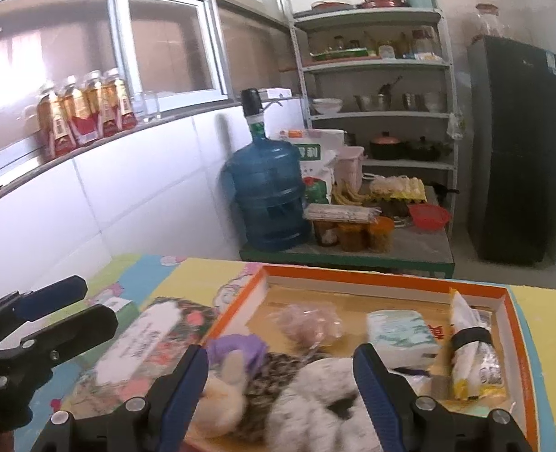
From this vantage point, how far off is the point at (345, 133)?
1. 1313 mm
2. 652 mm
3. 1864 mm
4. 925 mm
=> 3
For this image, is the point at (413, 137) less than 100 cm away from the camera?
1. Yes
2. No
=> 2
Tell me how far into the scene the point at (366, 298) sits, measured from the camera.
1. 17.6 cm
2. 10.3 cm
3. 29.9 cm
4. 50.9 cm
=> 3
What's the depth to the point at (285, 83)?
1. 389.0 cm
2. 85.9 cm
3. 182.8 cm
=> 3
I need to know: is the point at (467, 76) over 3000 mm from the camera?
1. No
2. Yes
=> 1
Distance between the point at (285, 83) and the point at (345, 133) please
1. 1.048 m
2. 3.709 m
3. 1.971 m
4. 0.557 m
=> 4
